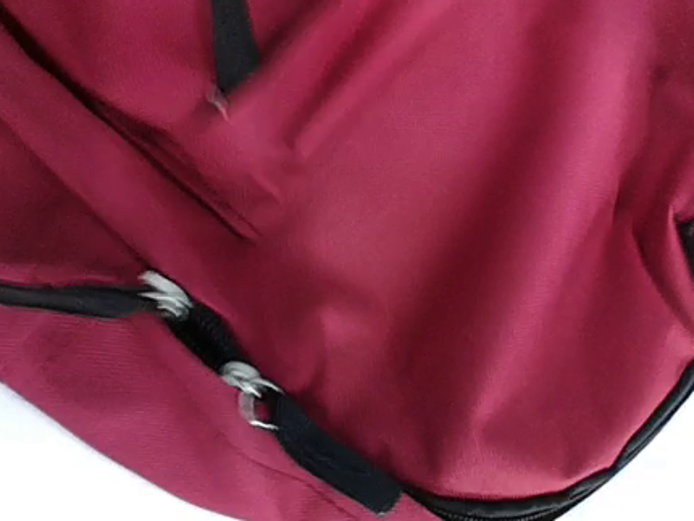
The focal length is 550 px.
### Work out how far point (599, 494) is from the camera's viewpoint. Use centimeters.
24.2

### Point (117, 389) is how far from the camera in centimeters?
15.1

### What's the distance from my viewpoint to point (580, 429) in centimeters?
17.0

